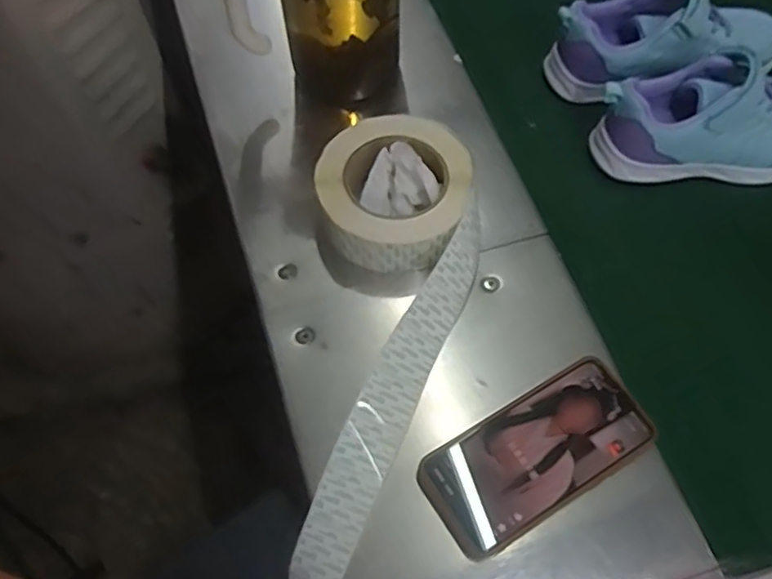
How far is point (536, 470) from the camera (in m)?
0.433
